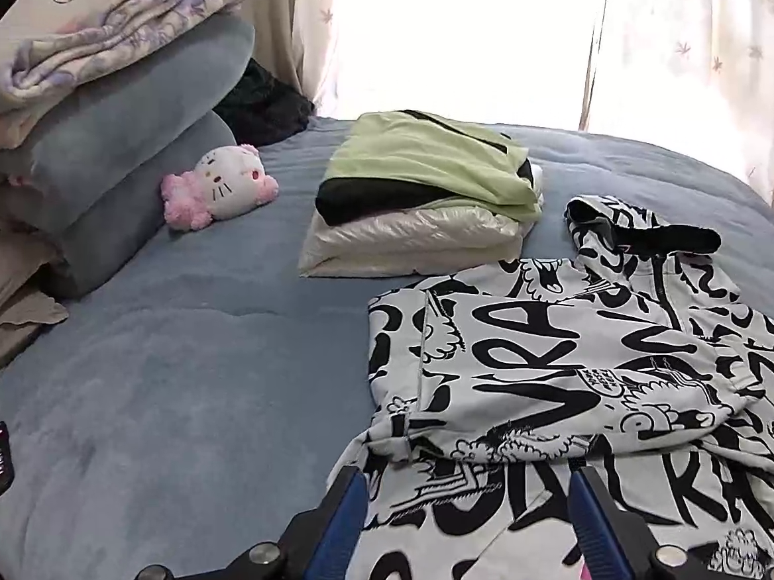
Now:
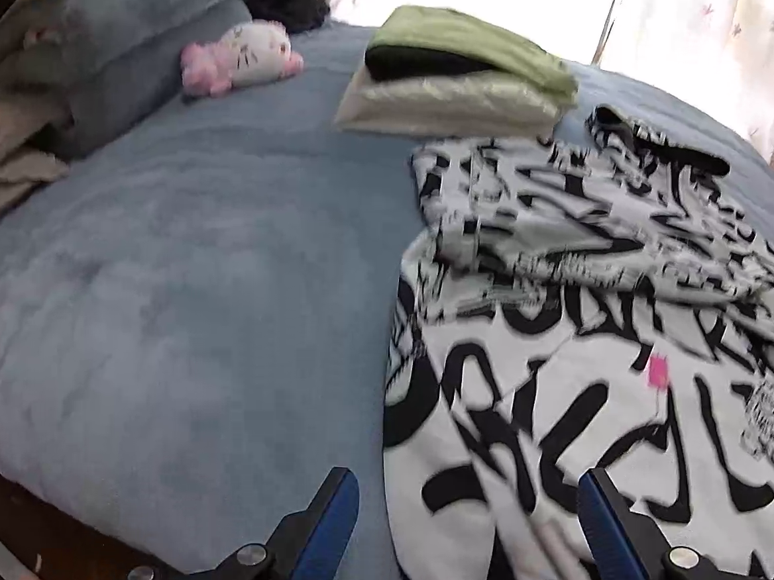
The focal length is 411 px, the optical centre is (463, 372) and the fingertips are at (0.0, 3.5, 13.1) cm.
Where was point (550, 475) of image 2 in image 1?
out of view
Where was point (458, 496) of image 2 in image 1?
out of view
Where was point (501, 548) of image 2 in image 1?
out of view
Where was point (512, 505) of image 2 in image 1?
out of view
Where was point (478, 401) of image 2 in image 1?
out of view
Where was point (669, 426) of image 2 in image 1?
out of view
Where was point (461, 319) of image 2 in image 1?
[392, 526]
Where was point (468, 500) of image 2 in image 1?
out of view
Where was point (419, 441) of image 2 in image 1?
out of view
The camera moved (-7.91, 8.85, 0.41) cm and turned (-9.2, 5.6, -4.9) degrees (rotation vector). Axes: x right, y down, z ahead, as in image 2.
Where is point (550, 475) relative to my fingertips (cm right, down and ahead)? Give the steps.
Same point in image 1: out of view, so can't triangulate
Depth by eye ~ 18.9 cm
Right of the camera ~ 4.2 cm
Down from the camera ~ 4.9 cm
From the fingertips = (right, down, depth) - fingertips = (4.2, 4.9, 18.9) - (0.0, 3.5, 13.1) = (4.2, 1.4, 5.8) cm
If I closed now, would that point be between the fingertips? no
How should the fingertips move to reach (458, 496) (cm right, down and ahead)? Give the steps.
Same point in image 1: out of view, so can't triangulate
Depth by eye ~ 17.4 cm
Right of the camera ~ -0.2 cm
Down from the camera ~ 5.4 cm
From the fingertips = (right, down, depth) - fingertips = (-0.2, 5.4, 17.4) - (0.0, 3.5, 13.1) = (-0.2, 1.9, 4.3) cm
If I closed now, would that point be between the fingertips? no
